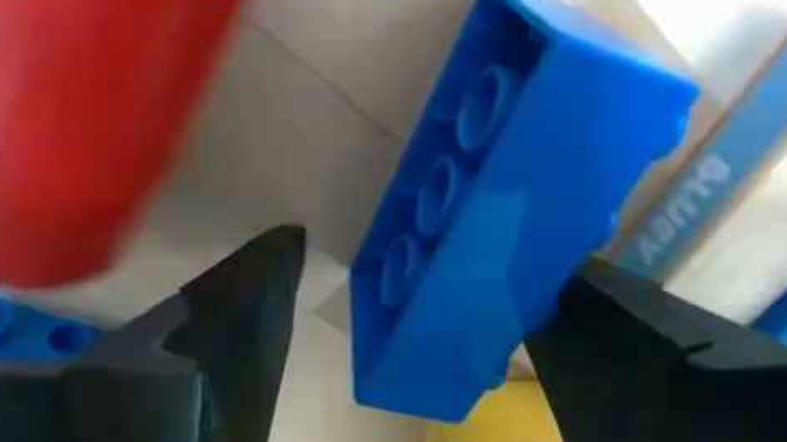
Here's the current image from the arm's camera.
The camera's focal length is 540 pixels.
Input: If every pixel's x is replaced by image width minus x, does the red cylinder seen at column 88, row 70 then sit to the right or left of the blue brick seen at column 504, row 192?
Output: right
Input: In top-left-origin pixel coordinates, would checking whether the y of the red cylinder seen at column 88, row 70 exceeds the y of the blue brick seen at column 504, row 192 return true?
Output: no
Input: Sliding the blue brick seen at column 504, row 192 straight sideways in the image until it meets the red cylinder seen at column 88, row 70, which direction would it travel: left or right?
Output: left
